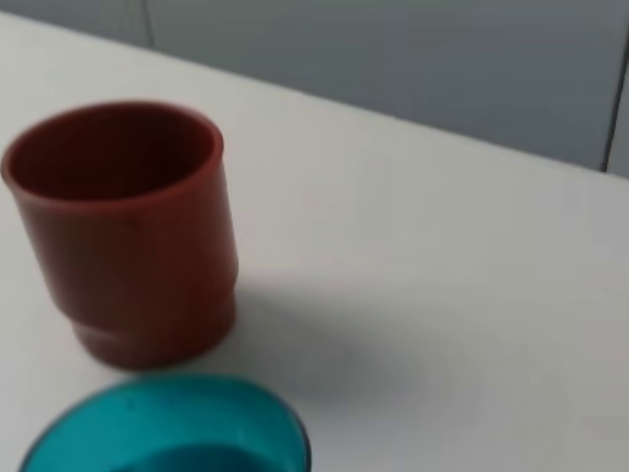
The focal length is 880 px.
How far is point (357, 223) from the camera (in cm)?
44.2
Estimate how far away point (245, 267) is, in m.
0.416
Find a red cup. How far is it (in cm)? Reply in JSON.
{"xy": [125, 225], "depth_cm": 31.3}
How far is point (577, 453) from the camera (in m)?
0.336
